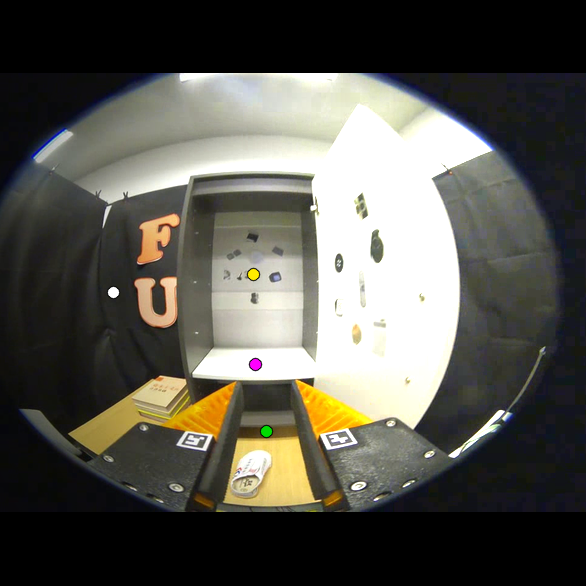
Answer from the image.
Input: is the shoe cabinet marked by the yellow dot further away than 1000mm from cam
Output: No
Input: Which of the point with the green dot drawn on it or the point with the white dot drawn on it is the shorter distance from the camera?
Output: point with the green dot drawn on it
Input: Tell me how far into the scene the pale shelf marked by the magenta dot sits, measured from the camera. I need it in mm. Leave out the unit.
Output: 518
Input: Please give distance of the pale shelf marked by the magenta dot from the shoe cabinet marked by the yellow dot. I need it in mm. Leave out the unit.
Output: 367
